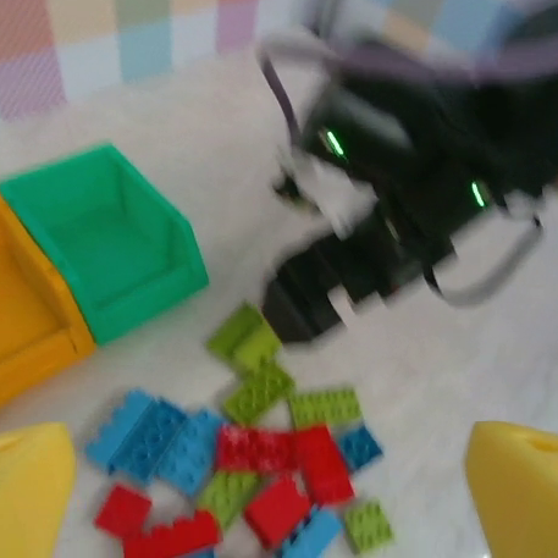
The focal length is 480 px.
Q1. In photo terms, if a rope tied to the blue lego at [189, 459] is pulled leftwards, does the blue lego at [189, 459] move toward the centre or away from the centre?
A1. away from the centre

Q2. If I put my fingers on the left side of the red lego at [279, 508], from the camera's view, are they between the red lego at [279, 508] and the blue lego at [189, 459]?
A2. yes

